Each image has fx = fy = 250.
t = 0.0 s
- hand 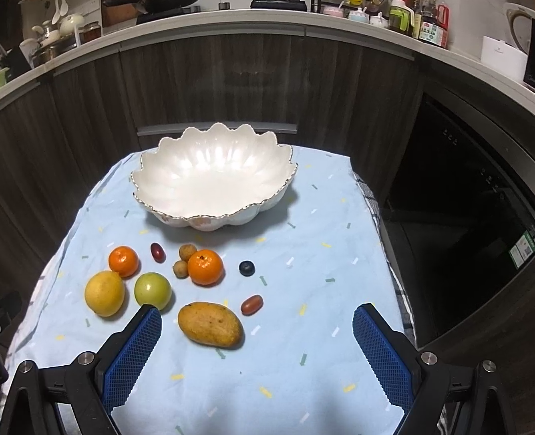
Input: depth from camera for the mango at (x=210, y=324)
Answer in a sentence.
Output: Relative to the camera, the mango at (x=210, y=324) sits at a depth of 9.5 in.
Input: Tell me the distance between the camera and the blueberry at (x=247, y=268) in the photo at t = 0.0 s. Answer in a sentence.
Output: Measured from the camera, the blueberry at (x=247, y=268) in the photo at t = 0.0 s is 12.7 in away.
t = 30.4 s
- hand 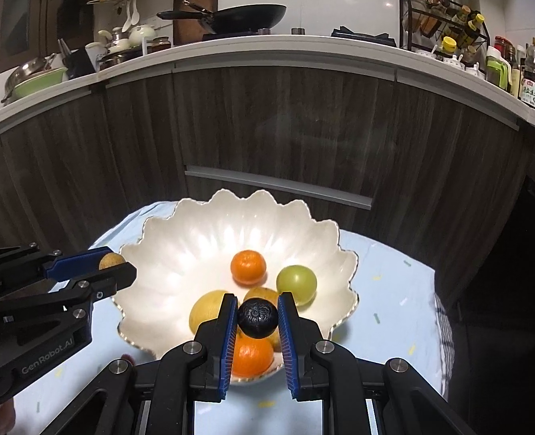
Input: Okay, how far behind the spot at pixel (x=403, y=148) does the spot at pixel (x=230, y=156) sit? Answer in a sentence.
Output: The range offset of the spot at pixel (x=230, y=156) beyond the spot at pixel (x=403, y=148) is 7.4 in.
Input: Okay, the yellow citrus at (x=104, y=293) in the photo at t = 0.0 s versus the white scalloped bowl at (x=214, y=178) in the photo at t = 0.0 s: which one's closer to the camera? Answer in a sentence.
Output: Looking at the yellow citrus at (x=104, y=293) in the photo at t = 0.0 s and the white scalloped bowl at (x=214, y=178) in the photo at t = 0.0 s, the camera sits closer to the yellow citrus.
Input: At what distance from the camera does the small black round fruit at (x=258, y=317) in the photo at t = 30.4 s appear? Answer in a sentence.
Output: The distance from the camera to the small black round fruit at (x=258, y=317) in the photo at t = 30.4 s is 4.1 in.
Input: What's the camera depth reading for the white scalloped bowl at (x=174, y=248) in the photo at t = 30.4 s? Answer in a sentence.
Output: The distance from the camera to the white scalloped bowl at (x=174, y=248) in the photo at t = 30.4 s is 13.2 in.
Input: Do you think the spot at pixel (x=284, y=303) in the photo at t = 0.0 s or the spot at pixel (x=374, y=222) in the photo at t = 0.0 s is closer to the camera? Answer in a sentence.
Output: Of the spot at pixel (x=284, y=303) in the photo at t = 0.0 s and the spot at pixel (x=374, y=222) in the photo at t = 0.0 s, the shallower in depth is the spot at pixel (x=284, y=303) in the photo at t = 0.0 s.
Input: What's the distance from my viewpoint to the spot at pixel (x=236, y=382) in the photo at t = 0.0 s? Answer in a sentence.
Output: Looking through the camera, the spot at pixel (x=236, y=382) in the photo at t = 0.0 s is about 8.7 in away.
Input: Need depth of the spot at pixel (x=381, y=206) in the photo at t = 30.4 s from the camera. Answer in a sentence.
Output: The z-distance from the camera to the spot at pixel (x=381, y=206) in the photo at t = 30.4 s is 23.9 in.
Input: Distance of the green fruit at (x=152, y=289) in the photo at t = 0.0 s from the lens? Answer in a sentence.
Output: From where the picture was taken, the green fruit at (x=152, y=289) in the photo at t = 0.0 s is about 10.2 in away.
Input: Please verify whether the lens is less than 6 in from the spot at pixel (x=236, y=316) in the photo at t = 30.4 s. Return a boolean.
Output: True
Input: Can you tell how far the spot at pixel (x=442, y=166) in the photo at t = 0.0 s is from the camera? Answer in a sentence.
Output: The range from the camera to the spot at pixel (x=442, y=166) in the photo at t = 0.0 s is 22.6 in.
